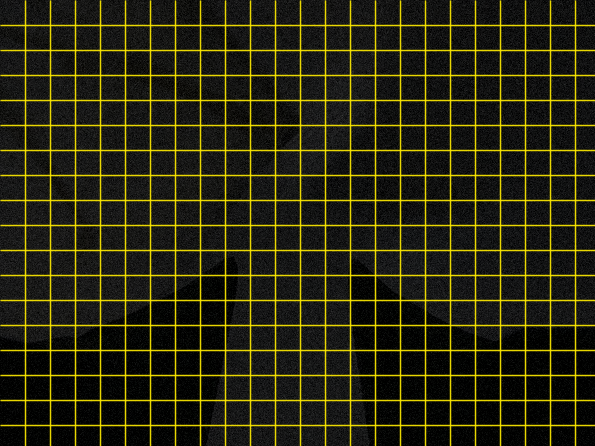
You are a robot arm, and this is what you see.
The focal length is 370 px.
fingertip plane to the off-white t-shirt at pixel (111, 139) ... 8 cm
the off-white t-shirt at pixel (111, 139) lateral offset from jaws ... Left: 10 cm
